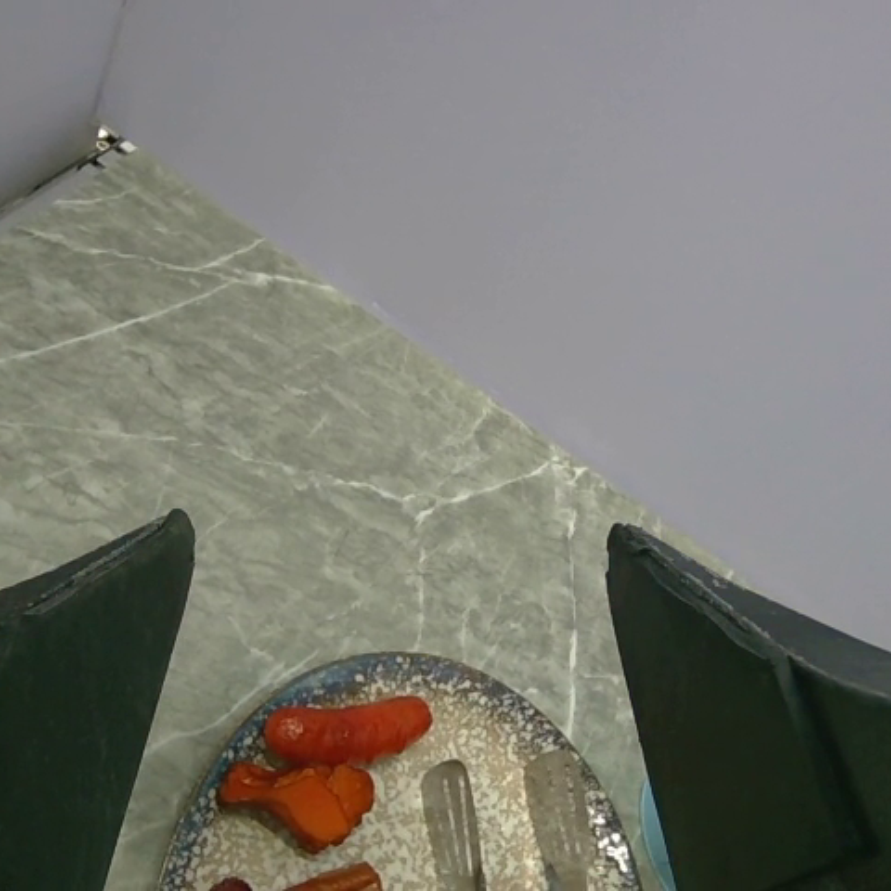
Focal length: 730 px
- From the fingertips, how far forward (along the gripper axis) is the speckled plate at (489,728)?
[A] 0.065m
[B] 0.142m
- A
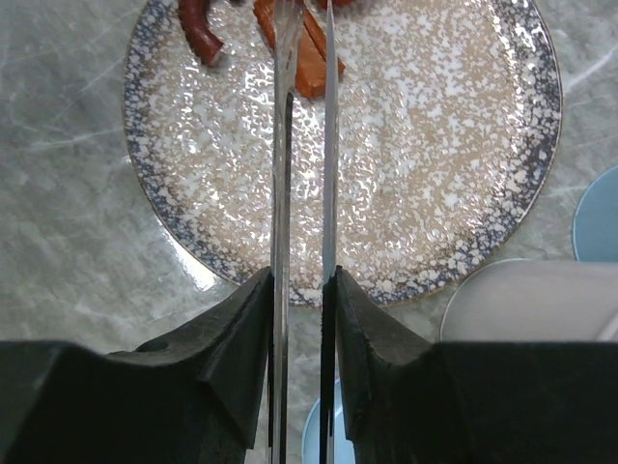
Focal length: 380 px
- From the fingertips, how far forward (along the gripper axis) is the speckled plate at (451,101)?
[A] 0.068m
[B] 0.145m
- B
